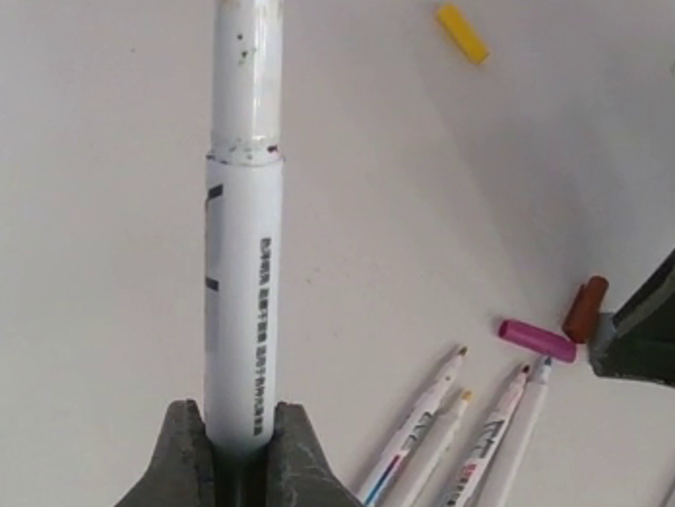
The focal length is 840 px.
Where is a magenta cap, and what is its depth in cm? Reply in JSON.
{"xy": [522, 335], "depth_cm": 44.2}
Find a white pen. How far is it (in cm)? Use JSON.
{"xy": [501, 482], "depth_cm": 41.0}
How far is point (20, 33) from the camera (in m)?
0.430
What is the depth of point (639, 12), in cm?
55.0
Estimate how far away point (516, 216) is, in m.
0.473
